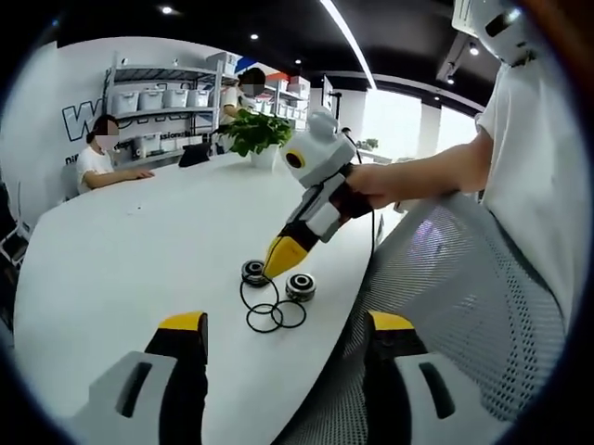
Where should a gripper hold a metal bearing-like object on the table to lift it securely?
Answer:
Across opposite sides of its outer rim
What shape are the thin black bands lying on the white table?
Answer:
They are thin circular rings.
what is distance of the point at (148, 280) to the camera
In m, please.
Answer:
Around 0.237m.
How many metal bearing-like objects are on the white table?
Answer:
Two
